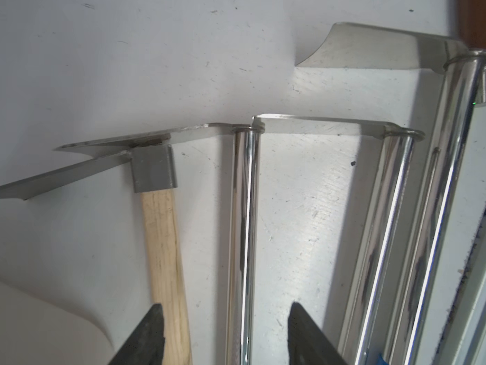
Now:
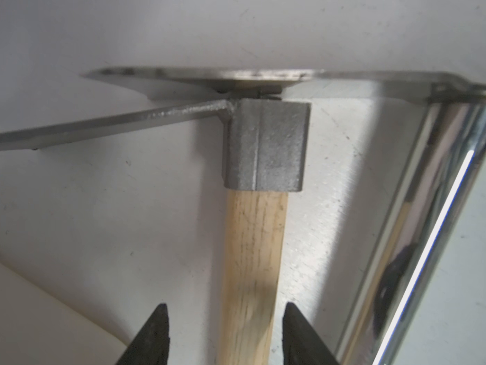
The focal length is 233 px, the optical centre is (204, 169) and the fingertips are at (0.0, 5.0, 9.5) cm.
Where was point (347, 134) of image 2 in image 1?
[208, 156]
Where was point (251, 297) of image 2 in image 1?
[161, 255]
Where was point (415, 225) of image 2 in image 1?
[240, 202]
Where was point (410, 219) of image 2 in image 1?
[238, 199]
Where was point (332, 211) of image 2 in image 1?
[211, 201]
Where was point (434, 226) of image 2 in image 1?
[247, 202]
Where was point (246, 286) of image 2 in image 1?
[156, 249]
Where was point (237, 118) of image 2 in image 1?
[133, 157]
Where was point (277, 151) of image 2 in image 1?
[159, 169]
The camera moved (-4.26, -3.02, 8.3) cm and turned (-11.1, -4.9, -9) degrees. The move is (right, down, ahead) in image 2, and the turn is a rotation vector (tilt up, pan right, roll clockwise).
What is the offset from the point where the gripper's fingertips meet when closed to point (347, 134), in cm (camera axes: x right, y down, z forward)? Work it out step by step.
In image 1: (208, 156)
Lens distortion: small
Without the rotation = (208, 156) rotated by (11.1, 4.9, 9) degrees = (234, 112)
Parallax in x = 234 - 347 = -113 px
Pixels from centre = 234 - 204 = 30 px
Depth = (focal length * move right - pixels from centre * move ahead) / parallax = (233 * (-4.26) - 30 * 8.3) / (-113) = (-992.58 - 249) / (-113) = -1241.58 / (-113) = 11.0 cm
Right of the camera = (x - centre x) * depth / focal length = (347 - 204) * 11.0 / 233 = 6.8 cm
Down from the camera = (y - centre y) * depth / focal length = (134 - 169) * 11.0 / 233 = -1.7 cm
From the fingertips = (right, down, depth) - fingertips = (6.8, -1.7, 11.0) - (0.0, 5.0, 9.5) = (6.8, -6.7, 1.5) cm
If I closed now, would that point be between the fingertips? no
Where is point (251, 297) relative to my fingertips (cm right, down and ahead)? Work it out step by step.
In image 1: (161, 255)
Lens distortion: small
Without the rotation = (161, 255) rotated by (11.1, 4.9, 9) degrees = (174, 200)
Parallax in y = 200 - 297 = -97 px
Pixels from centre = 200 - 169 = 31 px
Depth = (focal length * move down - pixels from centre * move ahead) / parallax = (233 * (-3.02) - 31 * 8.3) / (-97) = (-703.66 - 257.3) / (-97) = -960.96 / (-97) = 9.9 cm
Right of the camera: about 2.0 cm
Down from the camera: about 5.1 cm
From the fingertips = (right, down, depth) - fingertips = (2.0, 5.1, 9.9) - (0.0, 5.0, 9.5) = (2.0, 0.1, 0.4) cm
If I closed now, would that point be between the fingertips? yes
